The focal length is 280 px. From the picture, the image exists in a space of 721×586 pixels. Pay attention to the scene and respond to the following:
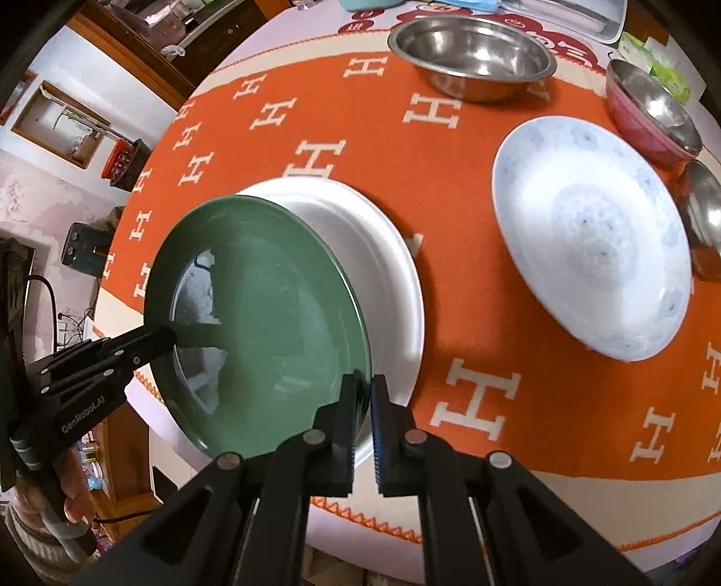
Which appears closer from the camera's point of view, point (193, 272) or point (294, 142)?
point (193, 272)

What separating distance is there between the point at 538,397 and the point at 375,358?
0.353ft

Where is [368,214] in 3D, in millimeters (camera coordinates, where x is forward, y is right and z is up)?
(167, 4, 61)

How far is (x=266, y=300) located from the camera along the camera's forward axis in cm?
14.7

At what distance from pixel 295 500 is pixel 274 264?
11.6 cm

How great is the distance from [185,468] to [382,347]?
1538 millimetres

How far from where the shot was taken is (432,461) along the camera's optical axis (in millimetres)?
65

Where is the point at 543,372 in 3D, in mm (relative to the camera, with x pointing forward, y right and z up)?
(143, 114, -39)

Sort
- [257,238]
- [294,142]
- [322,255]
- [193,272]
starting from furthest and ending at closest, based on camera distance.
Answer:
1. [294,142]
2. [193,272]
3. [257,238]
4. [322,255]

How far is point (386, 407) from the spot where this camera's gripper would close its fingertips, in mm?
37

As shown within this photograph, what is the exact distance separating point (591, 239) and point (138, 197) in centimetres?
55.7

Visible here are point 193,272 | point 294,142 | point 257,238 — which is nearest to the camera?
point 257,238

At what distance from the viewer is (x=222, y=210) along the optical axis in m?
0.137

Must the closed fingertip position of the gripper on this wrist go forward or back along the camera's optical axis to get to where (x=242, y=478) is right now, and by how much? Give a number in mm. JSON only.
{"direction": "back", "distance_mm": 69}

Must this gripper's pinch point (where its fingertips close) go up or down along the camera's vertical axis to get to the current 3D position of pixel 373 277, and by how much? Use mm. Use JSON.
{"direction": "up", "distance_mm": 56}

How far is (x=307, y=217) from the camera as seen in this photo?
18.5 cm

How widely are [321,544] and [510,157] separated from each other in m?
0.317

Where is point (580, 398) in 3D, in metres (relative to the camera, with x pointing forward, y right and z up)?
(0.132, 0.144, -0.058)

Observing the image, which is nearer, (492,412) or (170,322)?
(492,412)

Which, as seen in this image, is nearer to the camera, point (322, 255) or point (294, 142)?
point (322, 255)

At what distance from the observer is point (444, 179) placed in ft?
0.583

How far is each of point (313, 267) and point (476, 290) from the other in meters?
0.101

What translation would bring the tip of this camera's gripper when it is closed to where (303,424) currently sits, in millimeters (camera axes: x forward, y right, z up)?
(9, -33, -26)

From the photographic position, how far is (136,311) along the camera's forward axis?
252mm

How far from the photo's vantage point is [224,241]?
0.485 ft

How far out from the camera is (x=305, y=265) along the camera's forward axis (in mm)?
132

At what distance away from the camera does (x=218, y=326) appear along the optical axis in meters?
0.161
